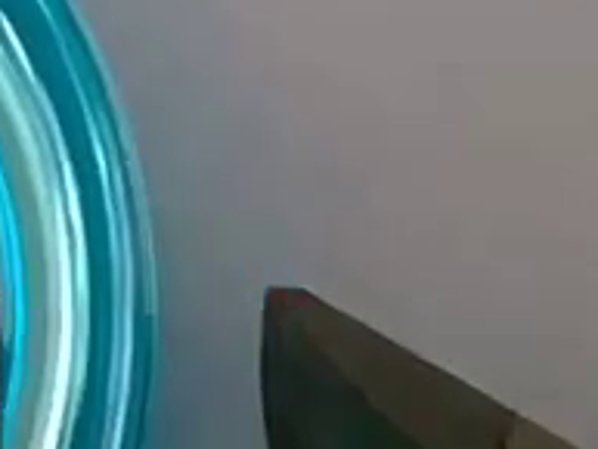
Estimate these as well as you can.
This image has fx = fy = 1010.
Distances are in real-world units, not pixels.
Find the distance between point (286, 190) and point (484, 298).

27 millimetres

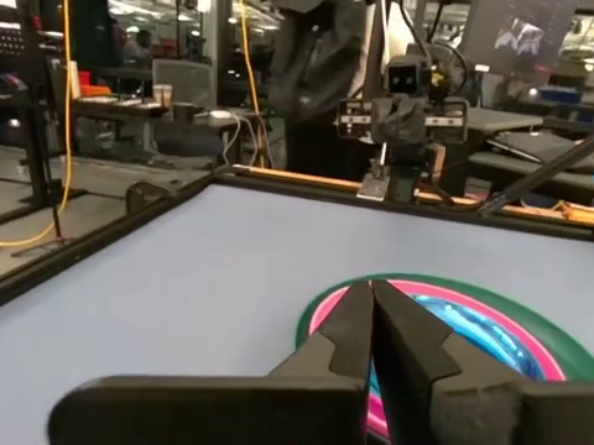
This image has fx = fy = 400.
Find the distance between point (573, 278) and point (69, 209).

3031 millimetres

